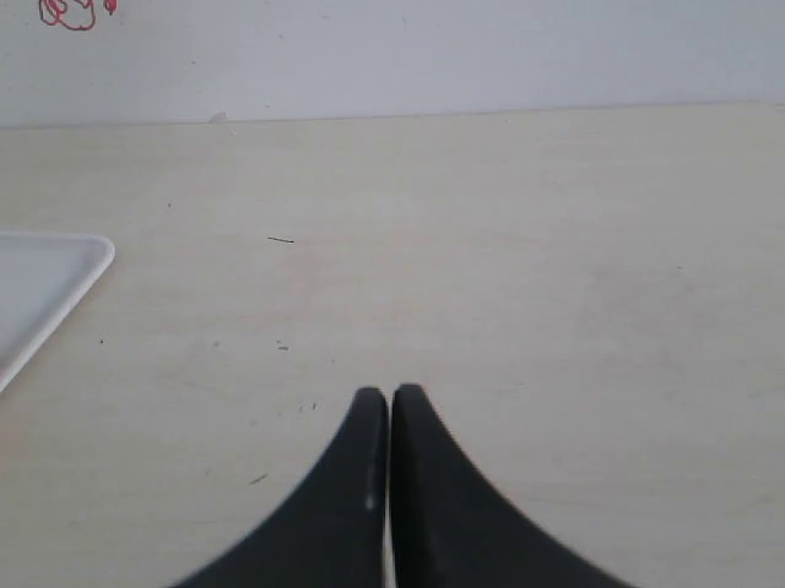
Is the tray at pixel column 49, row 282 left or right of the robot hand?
left

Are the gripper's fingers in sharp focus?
No, the gripper's fingers look blurry, especially towards the bottom of the photo.

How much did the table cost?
The photo doesn't show what the table cost, so I can't tell.

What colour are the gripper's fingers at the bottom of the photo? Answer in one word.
Black

